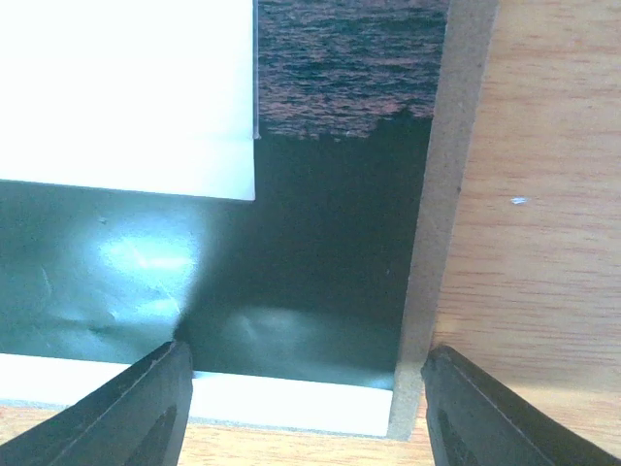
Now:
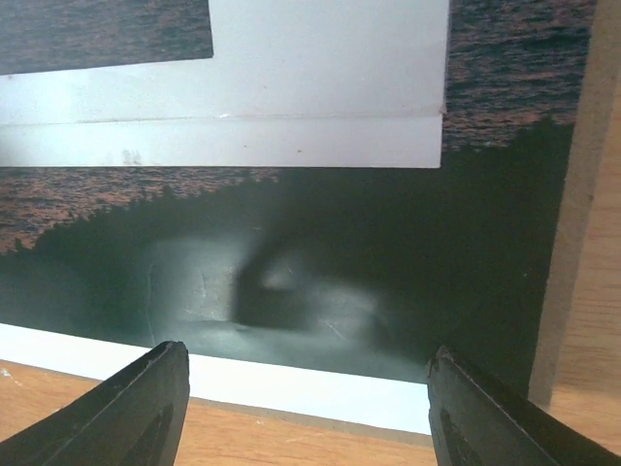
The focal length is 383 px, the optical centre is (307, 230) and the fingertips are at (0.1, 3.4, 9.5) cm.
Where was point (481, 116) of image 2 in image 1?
[340, 102]
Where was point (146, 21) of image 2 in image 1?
out of view
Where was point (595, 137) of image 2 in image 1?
[462, 127]
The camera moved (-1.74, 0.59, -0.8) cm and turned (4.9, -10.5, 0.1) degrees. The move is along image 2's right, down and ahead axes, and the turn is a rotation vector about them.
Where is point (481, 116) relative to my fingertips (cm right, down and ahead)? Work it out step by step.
In image 1: (340, 102)
Lens distortion: small
Corrected for the turn = (340, 102) rotated by (-4.9, 10.5, -0.1) degrees = (411, 134)
Disparity in x = 411 - 481 = -70 px
Pixels from centre = 411 - 307 = 104 px
Depth = (focal length * move right - pixels from centre * move ahead) / disparity = (383 * (-1.74) - 104 * (-0.8)) / (-70) = (-666.42 - (-83.2)) / (-70) = -583.22 / (-70) = 8.3 cm
Right of the camera = (x - centre x) * depth / focal length = (481 - 307) * 8.3 / 383 = 3.8 cm
Down from the camera = (y - centre y) * depth / focal length = (116 - 230) * 8.3 / 383 = -2.5 cm
Offset = (right, down, depth) - fingertips = (3.8, -2.5, 8.3) - (0.1, 3.4, 9.5) = (3.7, -5.9, -1.2) cm
Between the fingers? no
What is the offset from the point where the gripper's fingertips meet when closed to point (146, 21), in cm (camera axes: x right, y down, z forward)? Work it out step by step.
In image 1: out of view, so can't triangulate
Depth by eye ~ 9.4 cm
Right of the camera = (x - centre x) * depth / focal length = (146 - 307) * 9.4 / 383 = -4.0 cm
Down from the camera = (y - centre y) * depth / focal length = (21 - 230) * 9.4 / 383 = -5.1 cm
Offset = (right, down, depth) - fingertips = (-4.0, -5.1, 9.4) - (0.1, 3.4, 9.5) = (-4.1, -8.5, -0.1) cm
Between the fingers? no
